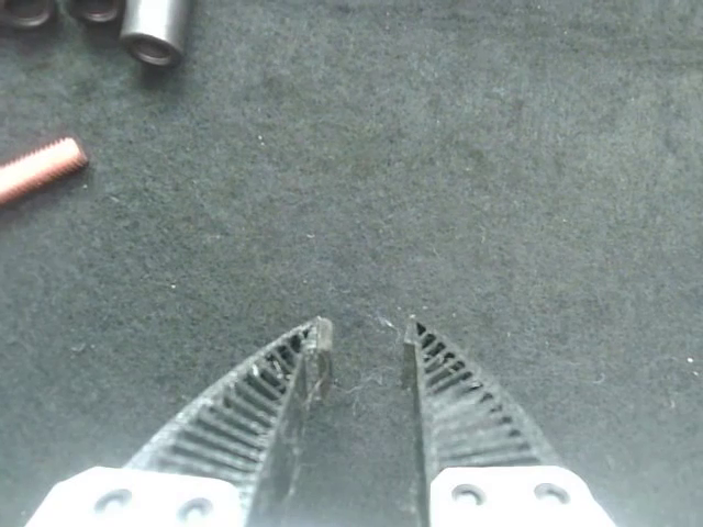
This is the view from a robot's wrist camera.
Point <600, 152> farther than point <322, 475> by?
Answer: 0.023 metres
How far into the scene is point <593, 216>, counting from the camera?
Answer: 0.163 metres
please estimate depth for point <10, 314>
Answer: 0.148 metres
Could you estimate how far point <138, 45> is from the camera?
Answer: 0.154 metres
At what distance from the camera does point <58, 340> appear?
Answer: 0.147 metres
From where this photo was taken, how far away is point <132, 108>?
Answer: 0.161 metres
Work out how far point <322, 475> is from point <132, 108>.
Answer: 0.130 metres
